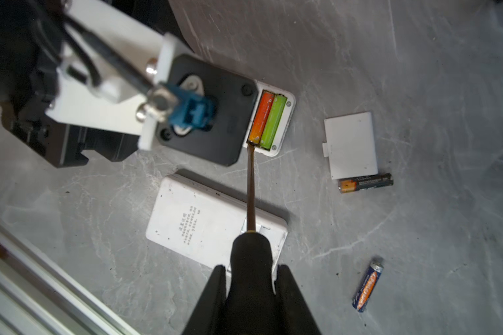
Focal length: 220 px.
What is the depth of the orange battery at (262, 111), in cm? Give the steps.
Physical size ≈ 4.3 cm
Opposite edges: (253, 143), (269, 92)
Size in pixels = sqrt((269 - 253)^2 + (143 - 92)^2) = 53 px
Depth = focal length * physical size / size in pixels = 220 * 4.3 / 53 = 17.8 cm
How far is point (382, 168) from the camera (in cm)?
19.4
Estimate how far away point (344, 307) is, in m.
0.205
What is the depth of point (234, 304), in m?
0.070
